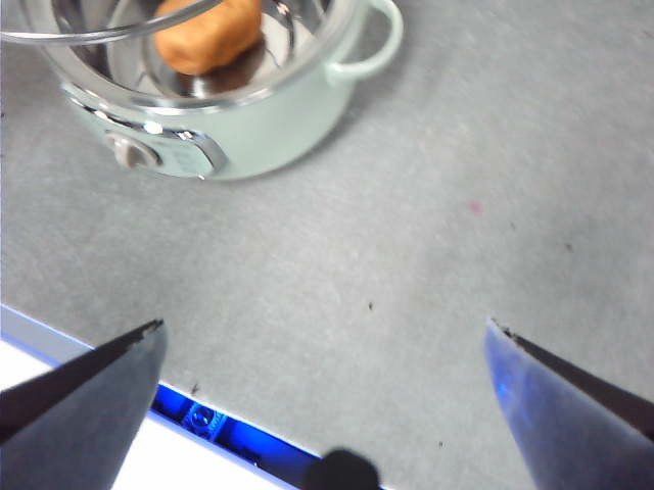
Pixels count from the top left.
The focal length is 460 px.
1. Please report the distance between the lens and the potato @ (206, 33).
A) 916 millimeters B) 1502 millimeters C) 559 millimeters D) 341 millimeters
D) 341 millimeters
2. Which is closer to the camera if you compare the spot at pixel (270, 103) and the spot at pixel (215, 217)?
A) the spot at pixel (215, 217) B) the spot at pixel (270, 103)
B) the spot at pixel (270, 103)
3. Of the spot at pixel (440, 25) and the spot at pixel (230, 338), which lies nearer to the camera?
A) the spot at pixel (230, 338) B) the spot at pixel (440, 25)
A) the spot at pixel (230, 338)
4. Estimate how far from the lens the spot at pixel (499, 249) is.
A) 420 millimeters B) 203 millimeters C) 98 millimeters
A) 420 millimeters
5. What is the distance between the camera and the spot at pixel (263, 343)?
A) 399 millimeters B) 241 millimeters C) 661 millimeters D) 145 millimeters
A) 399 millimeters
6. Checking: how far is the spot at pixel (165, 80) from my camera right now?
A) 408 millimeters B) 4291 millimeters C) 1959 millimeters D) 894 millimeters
A) 408 millimeters
